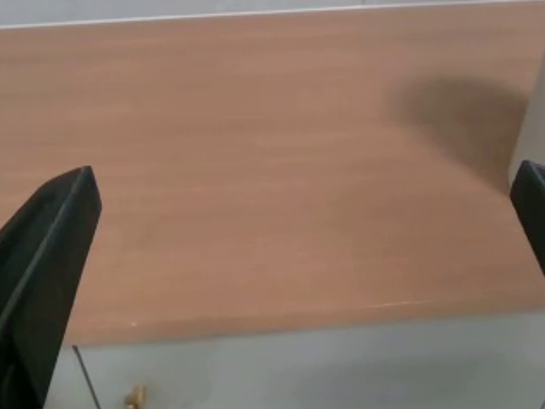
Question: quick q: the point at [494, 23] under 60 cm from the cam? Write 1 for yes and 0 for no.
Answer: 0

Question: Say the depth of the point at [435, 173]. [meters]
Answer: I'd say 0.518 m.

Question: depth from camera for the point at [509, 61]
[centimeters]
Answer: Around 72.0 cm.

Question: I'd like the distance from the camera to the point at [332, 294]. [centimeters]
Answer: 40.1 cm.

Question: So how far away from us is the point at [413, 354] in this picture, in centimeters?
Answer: Its depth is about 43.7 cm.

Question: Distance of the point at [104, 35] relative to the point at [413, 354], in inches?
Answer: Approximately 24.2 in.

